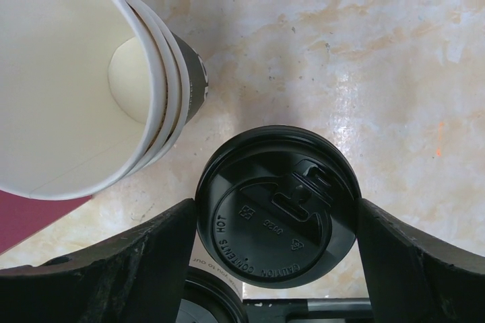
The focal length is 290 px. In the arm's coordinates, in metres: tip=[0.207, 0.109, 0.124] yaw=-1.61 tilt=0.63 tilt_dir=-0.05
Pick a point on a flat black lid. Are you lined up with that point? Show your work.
Flat black lid: at (277, 204)
Going straight down, the gripper lands at: (276, 203)
Gap right in the picture ≈ 0.001 m
Gap up in the picture ≈ 0.004 m
Picture right, in the arm's axes = (cos(yaw), sin(yaw)) = (cos(-1.61), sin(-1.61)) = (-0.039, -0.999)
Picture up, in the arm's axes = (-sin(yaw), cos(yaw)) = (0.999, -0.039)
Move = gap right · picture right + gap up · picture up = 0.001 · (-0.039, -0.999) + 0.004 · (0.999, -0.039) = (0.004, -0.001) m
New position = tip + move = (0.207, 0.109) + (0.004, -0.001) = (0.211, 0.108) m
Distance to move = √(0.004² + (-0.001)²) = 0.004 m
Lined up (within 0.02 m)? 0.004 < 0.02, so yes
